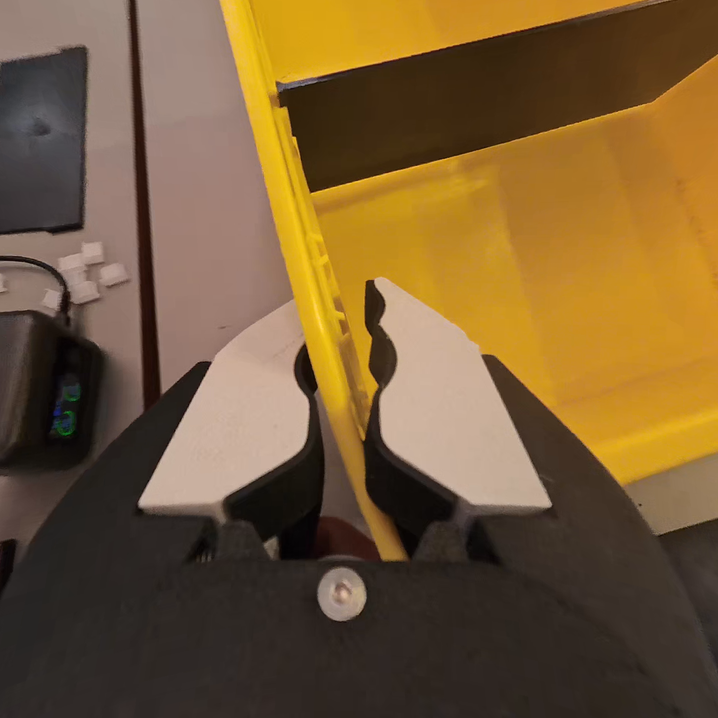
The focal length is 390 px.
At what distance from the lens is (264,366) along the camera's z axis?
0.297ft

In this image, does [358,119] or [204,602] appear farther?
[358,119]

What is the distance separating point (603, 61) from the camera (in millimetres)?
141

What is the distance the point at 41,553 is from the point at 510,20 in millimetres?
268

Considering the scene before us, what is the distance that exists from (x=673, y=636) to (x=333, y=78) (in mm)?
136

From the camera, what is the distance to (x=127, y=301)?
0.831 feet

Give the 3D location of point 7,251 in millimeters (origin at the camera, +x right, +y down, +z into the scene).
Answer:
(-245, -76, 258)

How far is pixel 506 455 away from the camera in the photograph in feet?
0.242

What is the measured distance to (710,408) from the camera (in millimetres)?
157

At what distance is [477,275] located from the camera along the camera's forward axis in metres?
0.187

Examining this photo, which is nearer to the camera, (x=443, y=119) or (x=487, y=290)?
(x=443, y=119)

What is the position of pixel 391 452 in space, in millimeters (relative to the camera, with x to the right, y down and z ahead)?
(6, 16, 73)

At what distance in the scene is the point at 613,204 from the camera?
0.627 ft

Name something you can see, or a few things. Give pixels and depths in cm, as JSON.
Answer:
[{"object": "yellow plastic bin", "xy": [535, 283], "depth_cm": 18.9}]

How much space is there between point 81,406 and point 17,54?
340 millimetres

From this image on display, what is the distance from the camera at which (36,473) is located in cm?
21.4

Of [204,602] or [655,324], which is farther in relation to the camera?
[655,324]

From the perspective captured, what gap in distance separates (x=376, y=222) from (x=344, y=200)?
0.061ft
